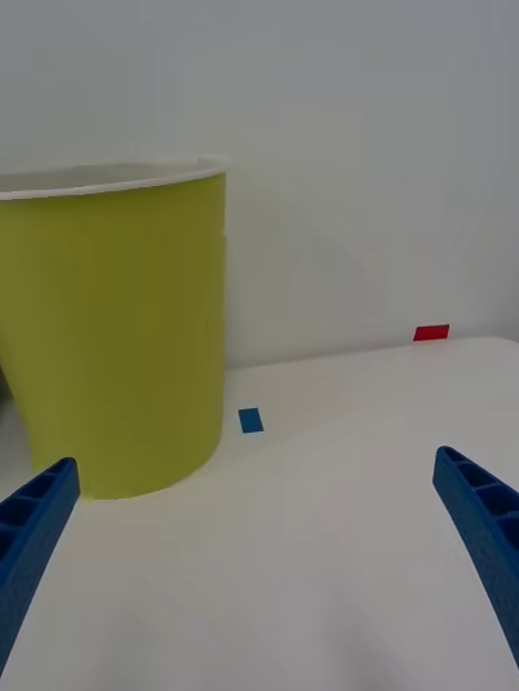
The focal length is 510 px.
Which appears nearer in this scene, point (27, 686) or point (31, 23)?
point (27, 686)

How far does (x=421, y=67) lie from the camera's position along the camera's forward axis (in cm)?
45.0

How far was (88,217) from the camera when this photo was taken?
0.890ft

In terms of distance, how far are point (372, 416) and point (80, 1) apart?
42.1 cm

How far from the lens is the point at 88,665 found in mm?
273

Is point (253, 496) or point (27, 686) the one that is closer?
point (27, 686)

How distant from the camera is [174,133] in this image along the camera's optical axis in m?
0.43

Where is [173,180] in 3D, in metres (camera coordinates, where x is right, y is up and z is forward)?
(-0.049, 0.095, 0.285)

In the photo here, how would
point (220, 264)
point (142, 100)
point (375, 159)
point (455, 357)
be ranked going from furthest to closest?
point (455, 357)
point (375, 159)
point (142, 100)
point (220, 264)

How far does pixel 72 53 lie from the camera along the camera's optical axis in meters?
0.39

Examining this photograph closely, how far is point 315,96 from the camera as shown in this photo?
44.3cm

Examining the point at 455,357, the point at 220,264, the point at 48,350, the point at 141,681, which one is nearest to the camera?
the point at 141,681

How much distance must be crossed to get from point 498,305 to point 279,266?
28.3 centimetres

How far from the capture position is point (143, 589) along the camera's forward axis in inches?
12.36

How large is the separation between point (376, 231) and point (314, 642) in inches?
15.10

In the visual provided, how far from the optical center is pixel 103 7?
0.38m

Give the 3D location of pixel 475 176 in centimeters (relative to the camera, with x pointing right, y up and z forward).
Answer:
(22.5, 17.6, 51.7)

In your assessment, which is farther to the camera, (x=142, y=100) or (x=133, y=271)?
(x=142, y=100)

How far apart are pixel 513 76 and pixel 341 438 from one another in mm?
383

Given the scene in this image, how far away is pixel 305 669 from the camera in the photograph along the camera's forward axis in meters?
0.27

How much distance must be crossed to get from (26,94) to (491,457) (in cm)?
47.5

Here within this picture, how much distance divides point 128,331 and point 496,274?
1.485 ft

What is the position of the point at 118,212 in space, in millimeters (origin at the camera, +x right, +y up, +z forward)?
(-78, 73, 275)
